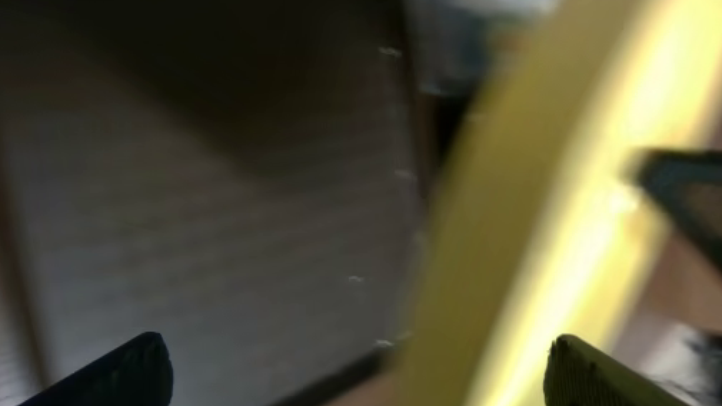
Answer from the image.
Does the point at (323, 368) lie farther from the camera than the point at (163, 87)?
yes

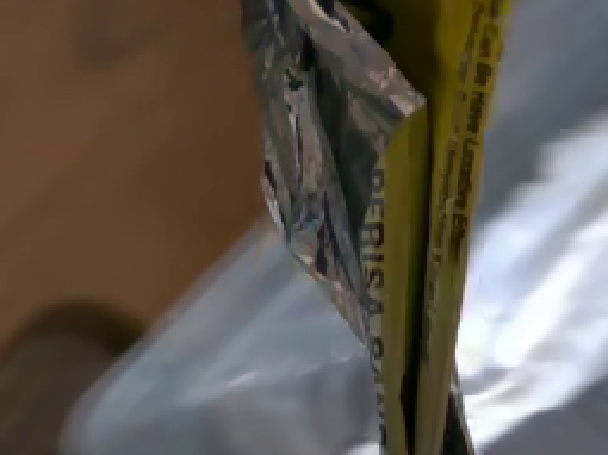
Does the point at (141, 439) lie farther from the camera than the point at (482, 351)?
yes

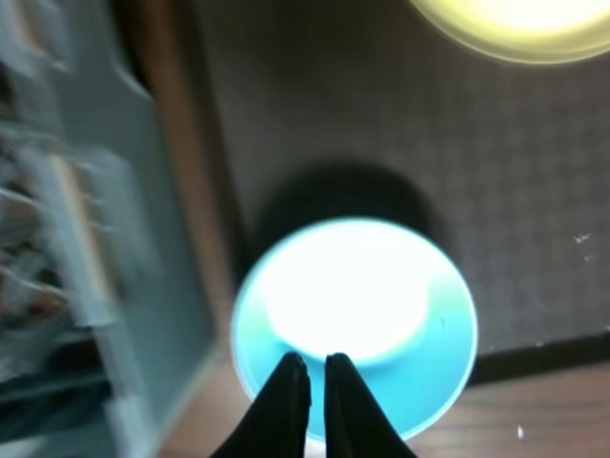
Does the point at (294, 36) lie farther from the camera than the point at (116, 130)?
yes

